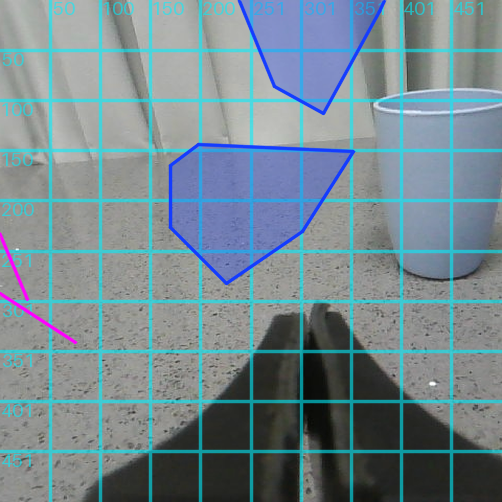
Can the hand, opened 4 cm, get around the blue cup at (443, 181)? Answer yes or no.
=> No
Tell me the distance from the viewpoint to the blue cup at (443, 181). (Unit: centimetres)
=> 28.2
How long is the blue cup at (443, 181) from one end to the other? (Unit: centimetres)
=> 12.2
